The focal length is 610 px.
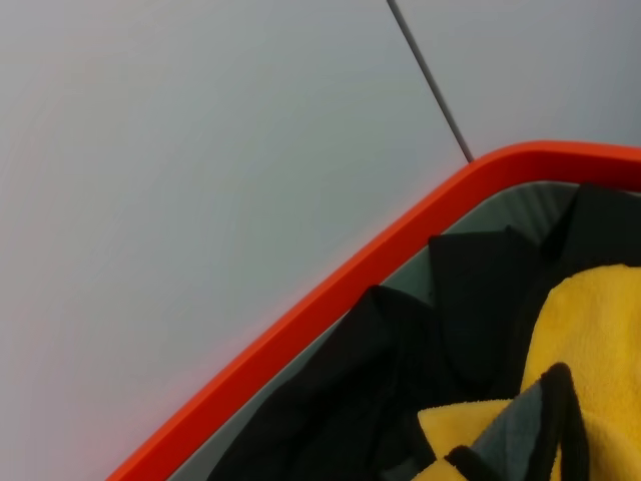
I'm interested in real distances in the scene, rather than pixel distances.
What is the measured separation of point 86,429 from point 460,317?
0.231 meters

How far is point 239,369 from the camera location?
375 mm

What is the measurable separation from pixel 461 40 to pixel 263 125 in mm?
127

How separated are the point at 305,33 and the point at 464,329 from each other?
19.7 centimetres

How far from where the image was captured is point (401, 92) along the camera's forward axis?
0.358 m

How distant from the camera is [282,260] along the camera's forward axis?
0.365 meters

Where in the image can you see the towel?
(590,341)

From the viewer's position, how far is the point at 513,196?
15.93 inches

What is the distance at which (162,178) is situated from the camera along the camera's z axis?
32.1 centimetres

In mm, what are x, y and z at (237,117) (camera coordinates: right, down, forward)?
(-41, -67, 326)

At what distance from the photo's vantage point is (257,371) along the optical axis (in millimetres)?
380

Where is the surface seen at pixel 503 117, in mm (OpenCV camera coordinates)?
(120, -79, 388)

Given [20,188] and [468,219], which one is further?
[468,219]

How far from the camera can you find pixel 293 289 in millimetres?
377

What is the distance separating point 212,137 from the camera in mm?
324

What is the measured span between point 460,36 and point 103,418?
0.302 meters
